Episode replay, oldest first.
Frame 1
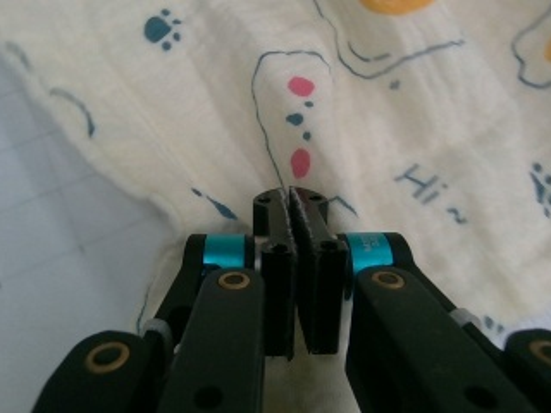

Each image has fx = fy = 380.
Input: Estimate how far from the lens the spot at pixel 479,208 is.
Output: Approx. 0.127 m
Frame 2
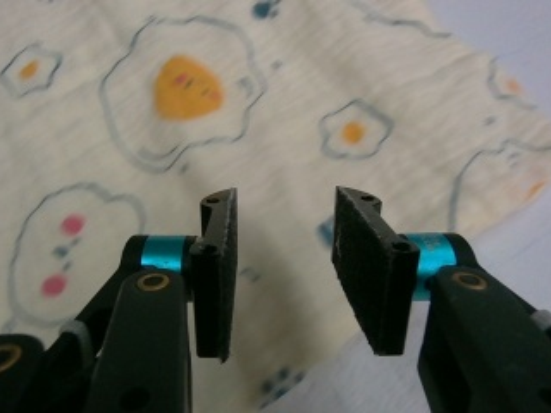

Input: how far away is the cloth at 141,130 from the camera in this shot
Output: Approx. 0.160 m
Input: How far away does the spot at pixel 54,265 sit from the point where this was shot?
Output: Approx. 0.134 m
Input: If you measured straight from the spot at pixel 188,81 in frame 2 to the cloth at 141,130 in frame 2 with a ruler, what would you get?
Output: Approx. 0.033 m
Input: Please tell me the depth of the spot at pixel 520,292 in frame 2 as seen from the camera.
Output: Approx. 0.142 m
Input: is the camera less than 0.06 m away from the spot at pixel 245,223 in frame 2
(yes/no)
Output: No
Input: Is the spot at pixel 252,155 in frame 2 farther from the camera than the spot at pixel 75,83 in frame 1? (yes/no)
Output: Yes
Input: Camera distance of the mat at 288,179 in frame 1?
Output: Approx. 0.104 m
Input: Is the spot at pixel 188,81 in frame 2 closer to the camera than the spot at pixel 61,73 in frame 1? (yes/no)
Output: No
